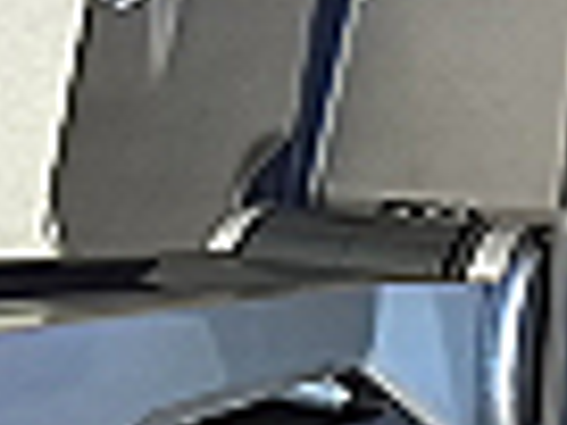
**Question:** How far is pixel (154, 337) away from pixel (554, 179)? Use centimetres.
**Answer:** 31.6

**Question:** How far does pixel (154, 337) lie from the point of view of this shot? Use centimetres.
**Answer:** 19.0

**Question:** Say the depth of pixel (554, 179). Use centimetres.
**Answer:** 43.4

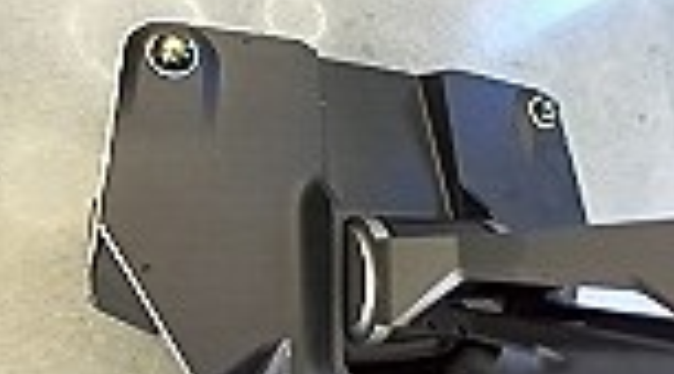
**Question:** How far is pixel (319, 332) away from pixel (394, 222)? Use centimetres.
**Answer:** 13.3

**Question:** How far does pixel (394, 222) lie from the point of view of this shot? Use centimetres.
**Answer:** 39.6

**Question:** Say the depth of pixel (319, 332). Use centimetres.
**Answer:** 40.3

